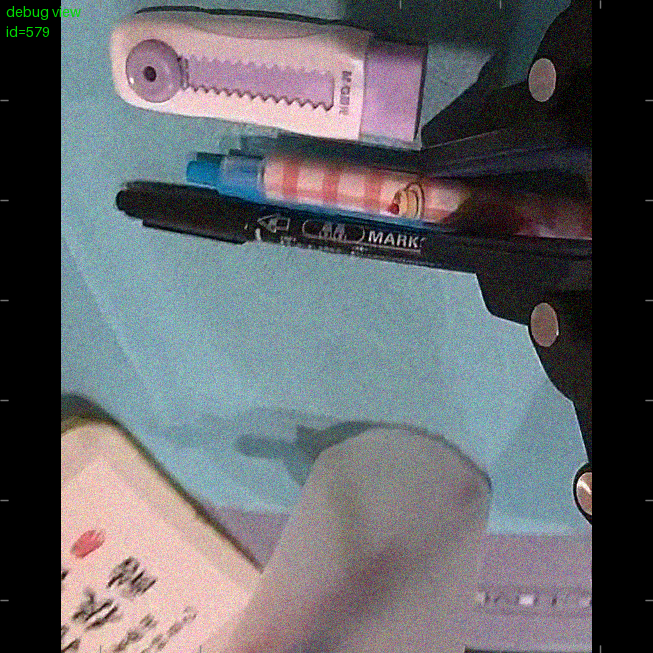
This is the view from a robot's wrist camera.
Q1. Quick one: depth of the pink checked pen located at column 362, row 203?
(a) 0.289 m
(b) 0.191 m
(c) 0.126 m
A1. c

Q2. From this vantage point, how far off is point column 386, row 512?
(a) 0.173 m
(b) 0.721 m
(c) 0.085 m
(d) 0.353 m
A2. a

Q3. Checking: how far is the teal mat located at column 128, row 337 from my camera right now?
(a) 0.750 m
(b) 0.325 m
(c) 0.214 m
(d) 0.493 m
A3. c

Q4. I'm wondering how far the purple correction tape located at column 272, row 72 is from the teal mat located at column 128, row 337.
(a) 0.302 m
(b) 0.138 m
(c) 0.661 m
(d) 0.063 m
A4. b

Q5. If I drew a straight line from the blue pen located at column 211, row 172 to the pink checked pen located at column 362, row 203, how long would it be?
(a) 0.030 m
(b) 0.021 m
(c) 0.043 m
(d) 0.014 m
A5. c

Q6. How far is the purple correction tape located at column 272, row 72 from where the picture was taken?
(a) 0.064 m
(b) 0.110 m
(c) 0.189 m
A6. b

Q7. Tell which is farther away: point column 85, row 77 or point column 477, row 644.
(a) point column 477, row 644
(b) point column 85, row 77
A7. a

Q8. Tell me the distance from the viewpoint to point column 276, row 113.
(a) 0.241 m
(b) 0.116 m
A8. b

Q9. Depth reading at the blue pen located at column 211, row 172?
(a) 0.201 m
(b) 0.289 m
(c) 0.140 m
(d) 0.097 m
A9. c

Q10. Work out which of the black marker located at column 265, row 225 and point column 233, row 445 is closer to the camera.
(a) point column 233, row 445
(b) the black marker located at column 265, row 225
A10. b

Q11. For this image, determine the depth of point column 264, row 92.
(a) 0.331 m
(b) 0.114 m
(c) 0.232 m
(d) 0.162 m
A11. b

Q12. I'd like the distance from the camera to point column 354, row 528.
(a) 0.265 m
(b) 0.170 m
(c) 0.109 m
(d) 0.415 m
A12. b

